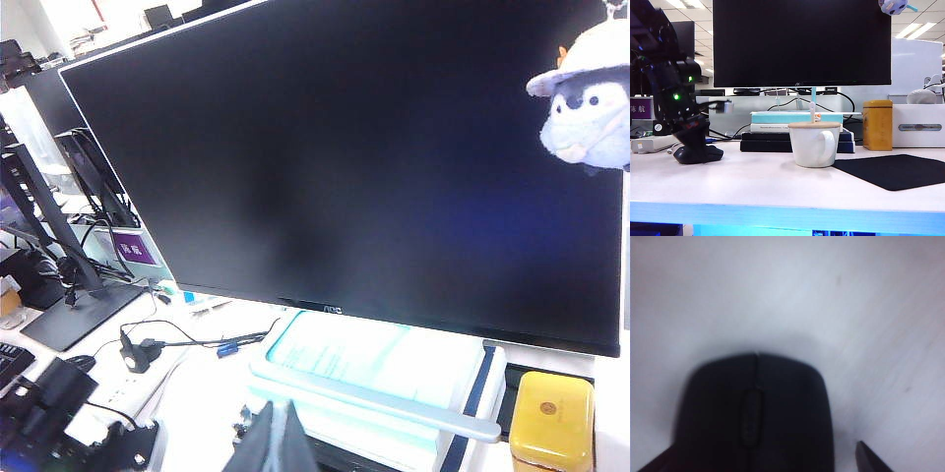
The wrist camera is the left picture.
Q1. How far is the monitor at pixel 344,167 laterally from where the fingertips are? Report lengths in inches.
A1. right: 0.9 inches

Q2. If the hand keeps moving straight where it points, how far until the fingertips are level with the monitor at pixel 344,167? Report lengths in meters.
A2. 0.288 meters

